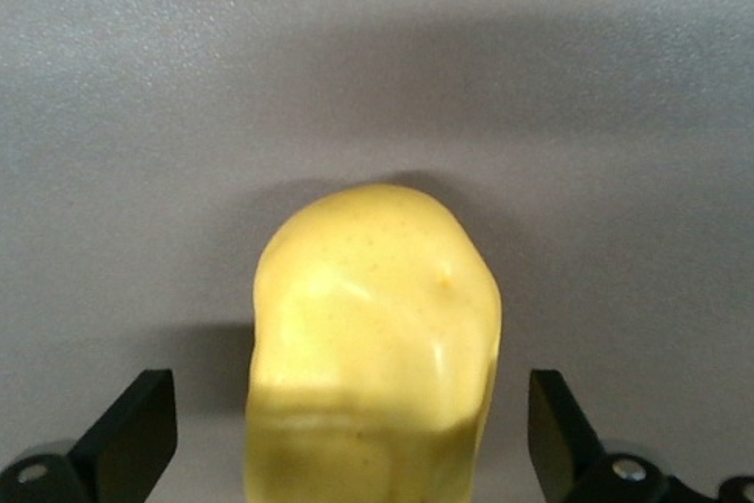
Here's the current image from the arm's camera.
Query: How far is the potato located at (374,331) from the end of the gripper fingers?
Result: approx. 2.1 inches
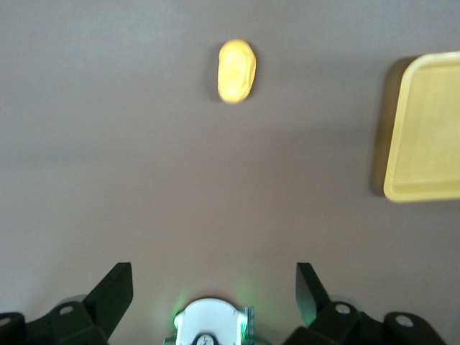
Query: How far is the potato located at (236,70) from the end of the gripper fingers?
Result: approx. 13.1 inches
